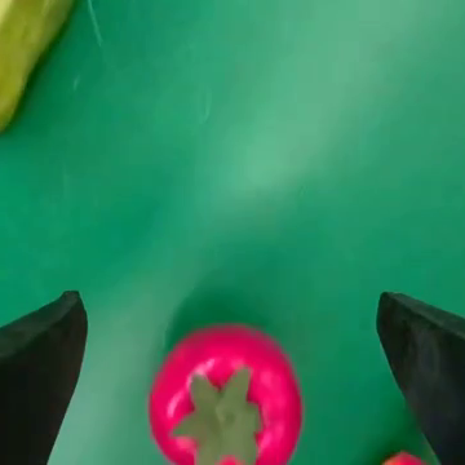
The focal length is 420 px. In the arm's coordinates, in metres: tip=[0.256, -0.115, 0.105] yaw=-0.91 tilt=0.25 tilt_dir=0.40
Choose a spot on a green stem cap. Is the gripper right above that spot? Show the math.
Green stem cap: pixel (225, 395)
Where the gripper would land: (204, 252)
Offset right in the image: about 0.003 m
Offset up in the image: about -0.047 m
Image right, in the arm's axes = (cos(yaw), sin(yaw)) = (cos(-0.91), sin(-0.91)) = (0.614, -0.790)
Image up, in the arm's axes = (-sin(yaw), cos(yaw)) = (0.790, 0.614)
Move = offset right * image right + offset up * image up = 0.003 * (0.614, -0.790) + (-0.047) * (0.790, 0.614) = (-0.035, -0.031) m
Target = tip + move = (0.256, -0.115) + (-0.035, -0.031) = (0.221, -0.146) m
Length of the move = sqrt((-0.035)^2 + (-0.031)^2) = 0.047 m
Lined up (within 0.02 m)? 0.047 >= 0.02, so no
